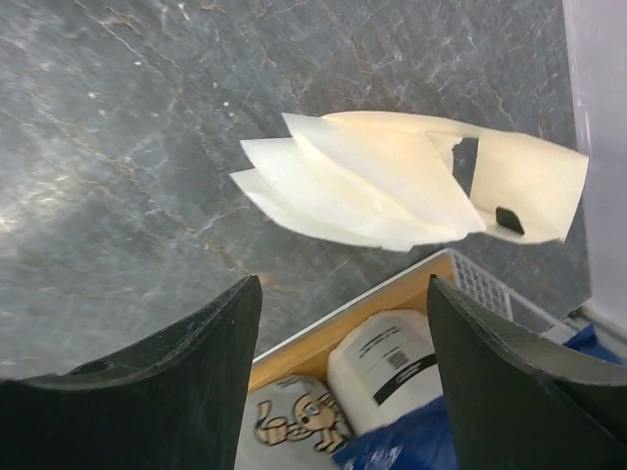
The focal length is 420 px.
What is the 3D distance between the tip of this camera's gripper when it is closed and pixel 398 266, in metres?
0.244

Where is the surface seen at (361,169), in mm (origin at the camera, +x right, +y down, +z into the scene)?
(32, -42, 274)

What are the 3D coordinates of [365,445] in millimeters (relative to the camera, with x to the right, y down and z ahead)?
(24, 94, 186)

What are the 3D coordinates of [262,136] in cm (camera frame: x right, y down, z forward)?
(-3.5, -6.9, 30.2)

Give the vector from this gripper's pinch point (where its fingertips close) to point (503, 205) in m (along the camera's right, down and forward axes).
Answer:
(0.116, -0.038, 0.123)

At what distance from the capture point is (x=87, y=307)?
0.307m

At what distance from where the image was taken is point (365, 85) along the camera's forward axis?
0.312 metres

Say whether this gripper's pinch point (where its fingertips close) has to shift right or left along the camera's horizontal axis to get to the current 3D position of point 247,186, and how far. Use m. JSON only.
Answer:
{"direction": "left", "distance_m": 0.053}

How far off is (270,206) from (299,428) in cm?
17.1

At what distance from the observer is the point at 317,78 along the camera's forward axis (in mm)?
300

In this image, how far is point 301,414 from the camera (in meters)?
0.326

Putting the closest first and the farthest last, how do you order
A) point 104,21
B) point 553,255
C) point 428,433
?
point 428,433 → point 104,21 → point 553,255

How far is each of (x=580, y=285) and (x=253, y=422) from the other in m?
0.411

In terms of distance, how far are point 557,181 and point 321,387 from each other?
0.246m

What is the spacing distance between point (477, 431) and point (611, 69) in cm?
37.8

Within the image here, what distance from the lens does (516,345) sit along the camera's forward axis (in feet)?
0.270

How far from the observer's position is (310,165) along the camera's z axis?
274 millimetres

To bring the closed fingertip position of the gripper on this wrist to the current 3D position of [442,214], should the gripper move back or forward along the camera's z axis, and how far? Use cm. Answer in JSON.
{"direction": "forward", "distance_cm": 10.7}

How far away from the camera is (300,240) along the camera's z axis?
34.1 centimetres

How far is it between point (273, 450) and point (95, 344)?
5.92 inches

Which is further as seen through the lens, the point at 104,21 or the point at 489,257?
the point at 489,257

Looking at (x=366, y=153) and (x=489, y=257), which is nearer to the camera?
(x=366, y=153)

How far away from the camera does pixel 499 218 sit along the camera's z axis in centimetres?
27.2

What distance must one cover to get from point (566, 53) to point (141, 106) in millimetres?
354

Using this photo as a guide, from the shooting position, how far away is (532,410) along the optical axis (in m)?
0.062

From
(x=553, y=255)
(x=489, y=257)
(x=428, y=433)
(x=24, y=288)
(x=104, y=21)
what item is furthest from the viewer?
(x=553, y=255)

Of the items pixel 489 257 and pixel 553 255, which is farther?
pixel 553 255
